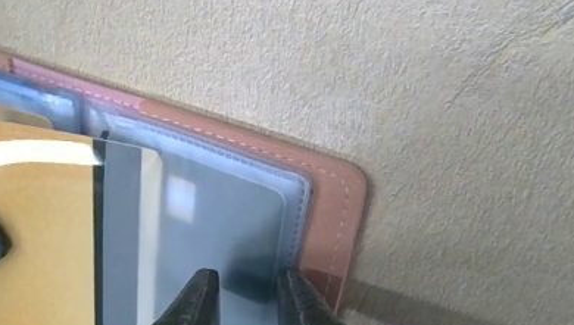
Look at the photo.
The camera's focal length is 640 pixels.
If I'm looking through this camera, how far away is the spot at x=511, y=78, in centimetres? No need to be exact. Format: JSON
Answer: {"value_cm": 12}
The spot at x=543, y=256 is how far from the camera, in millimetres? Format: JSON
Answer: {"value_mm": 126}
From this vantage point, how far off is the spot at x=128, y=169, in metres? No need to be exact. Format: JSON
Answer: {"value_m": 0.16}
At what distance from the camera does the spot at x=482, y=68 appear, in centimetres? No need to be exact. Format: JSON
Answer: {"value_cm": 12}
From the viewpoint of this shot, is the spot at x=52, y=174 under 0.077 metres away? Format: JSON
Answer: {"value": false}
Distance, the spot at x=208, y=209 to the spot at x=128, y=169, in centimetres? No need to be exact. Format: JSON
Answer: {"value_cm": 2}
